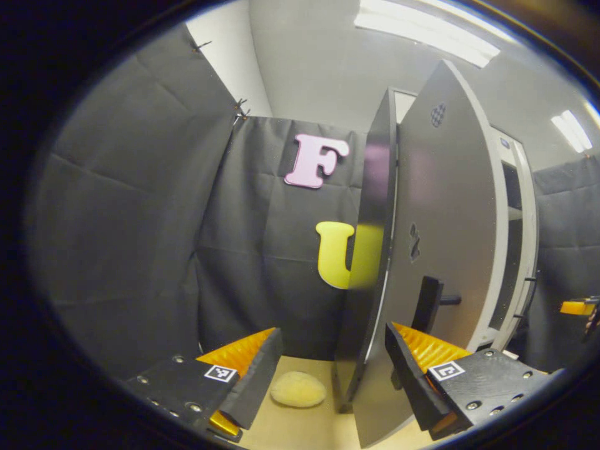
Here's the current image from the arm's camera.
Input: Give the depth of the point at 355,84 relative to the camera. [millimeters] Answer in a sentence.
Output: The camera is separated from the point at 355,84 by 1467 millimetres.
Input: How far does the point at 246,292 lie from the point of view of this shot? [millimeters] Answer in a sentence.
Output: The point at 246,292 has a depth from the camera of 747 millimetres.
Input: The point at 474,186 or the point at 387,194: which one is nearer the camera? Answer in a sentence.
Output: Weighing the point at 474,186 against the point at 387,194 for camera distance, the nearer is the point at 474,186.
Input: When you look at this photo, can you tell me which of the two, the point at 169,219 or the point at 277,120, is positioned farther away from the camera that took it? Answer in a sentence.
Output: Comparing how far the point at 169,219 and the point at 277,120 are from the camera, the farther is the point at 277,120.
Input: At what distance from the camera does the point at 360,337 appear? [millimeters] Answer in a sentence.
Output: From the viewpoint of this photo, the point at 360,337 is 354 millimetres away.
